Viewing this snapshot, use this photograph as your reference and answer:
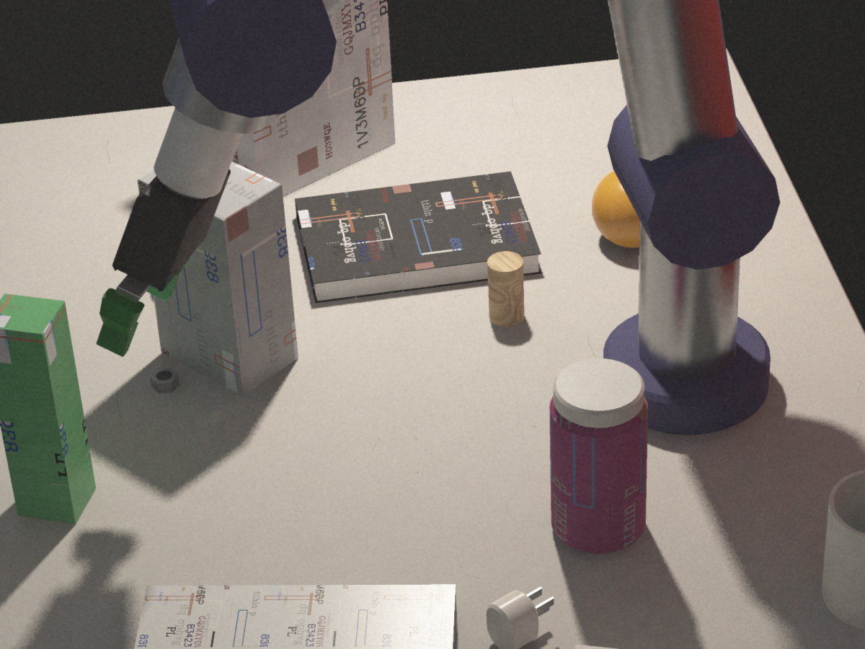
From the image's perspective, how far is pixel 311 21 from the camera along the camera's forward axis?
1.47m

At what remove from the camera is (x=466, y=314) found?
1.88 metres

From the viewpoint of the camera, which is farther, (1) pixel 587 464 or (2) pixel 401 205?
(2) pixel 401 205

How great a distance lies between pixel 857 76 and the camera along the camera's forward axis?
392.9 cm

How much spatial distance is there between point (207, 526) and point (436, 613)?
0.698 feet

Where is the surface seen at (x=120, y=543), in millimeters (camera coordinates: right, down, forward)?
(-226, 158, 1674)

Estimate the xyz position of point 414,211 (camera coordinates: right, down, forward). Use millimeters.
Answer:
(-16, -96, 1970)

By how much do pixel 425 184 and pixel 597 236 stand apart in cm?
15.8

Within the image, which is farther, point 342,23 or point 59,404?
point 342,23

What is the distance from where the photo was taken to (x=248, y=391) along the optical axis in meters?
1.81

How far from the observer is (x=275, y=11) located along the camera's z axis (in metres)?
1.46

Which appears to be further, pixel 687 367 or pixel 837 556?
pixel 687 367

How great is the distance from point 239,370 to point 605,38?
93.82 inches

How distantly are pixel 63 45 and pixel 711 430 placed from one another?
8.544 ft

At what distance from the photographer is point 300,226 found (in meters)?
1.96

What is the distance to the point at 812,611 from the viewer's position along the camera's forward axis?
62.51 inches

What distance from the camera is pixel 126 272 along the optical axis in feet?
5.18
